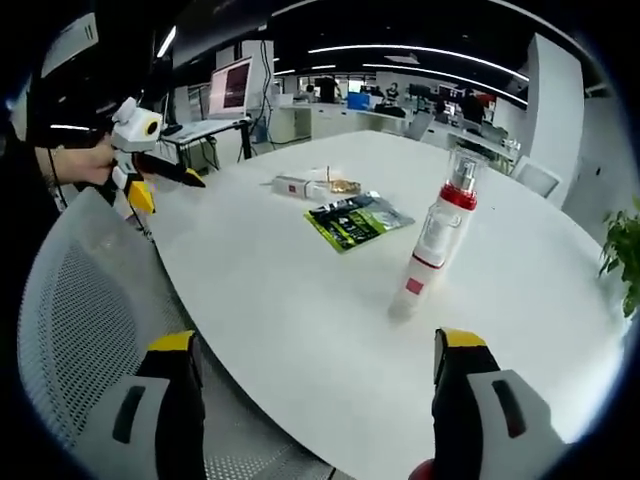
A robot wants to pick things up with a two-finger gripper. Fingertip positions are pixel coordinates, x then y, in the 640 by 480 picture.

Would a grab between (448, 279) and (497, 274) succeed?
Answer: No

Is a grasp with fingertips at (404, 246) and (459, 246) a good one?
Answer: Yes

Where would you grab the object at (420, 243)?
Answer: [[398, 230], [465, 264]]

